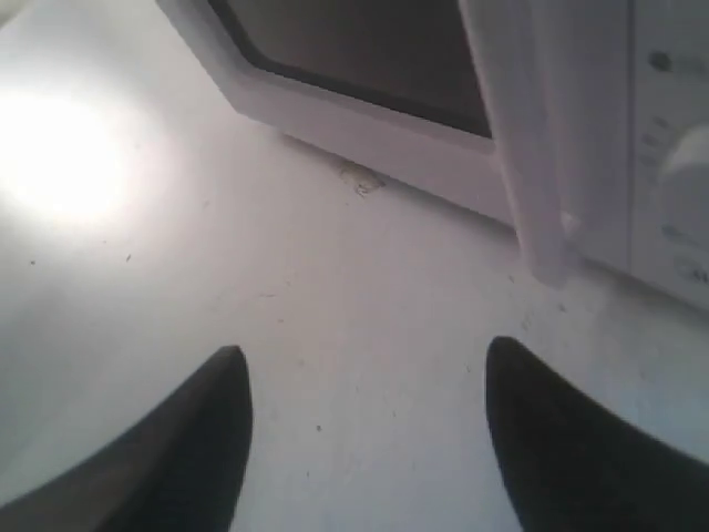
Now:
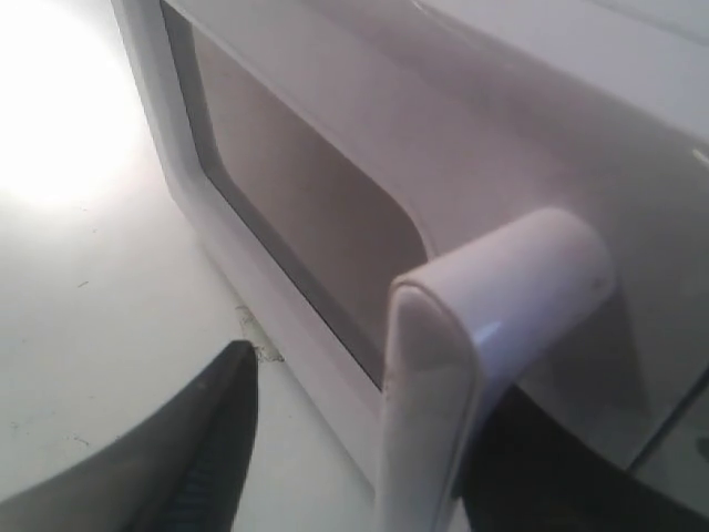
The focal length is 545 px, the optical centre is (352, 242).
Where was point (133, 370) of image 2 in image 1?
[263, 241]
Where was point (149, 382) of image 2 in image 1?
[279, 244]
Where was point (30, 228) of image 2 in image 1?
[131, 182]
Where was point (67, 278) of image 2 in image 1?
[179, 203]
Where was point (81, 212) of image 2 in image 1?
[165, 157]
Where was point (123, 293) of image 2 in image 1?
[228, 197]
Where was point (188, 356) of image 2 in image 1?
[301, 217]
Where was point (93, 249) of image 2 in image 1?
[189, 178]
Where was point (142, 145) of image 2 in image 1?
[188, 93]
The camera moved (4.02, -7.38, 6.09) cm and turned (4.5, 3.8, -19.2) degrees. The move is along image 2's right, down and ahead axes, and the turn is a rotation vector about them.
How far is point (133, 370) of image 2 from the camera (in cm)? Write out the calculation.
Match in image 1: (263, 241)
Lens distortion: small
With the camera's turn undone = (263, 241) rotated by (-4.5, -3.8, 19.2) degrees = (224, 248)
Disparity in y = 248 - 370 = -122 px
Pixels from centre = 248 - 242 = 6 px
Depth = (focal length × move down - pixels from centre × move ahead) / disparity = (545 × (-7.38) - 6 × 6.09) / (-122) = (-4022.1 - 36.54) / (-122) = -4058.64 / (-122) = 33.3 cm
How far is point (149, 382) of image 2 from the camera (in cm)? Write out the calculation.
Match in image 1: (279, 244)
Lens distortion: small
With the camera's turn undone = (279, 244) rotated by (-4.5, -3.8, 19.2) degrees = (239, 256)
Disparity in y = 256 - 382 = -126 px
Pixels from centre = 256 - 242 = 14 px
Depth = (focal length × move down - pixels from centre × move ahead) / disparity = (545 × (-7.38) - 14 × 6.09) / (-126) = (-4022.1 - 85.26) / (-126) = -4107.36 / (-126) = 32.6 cm
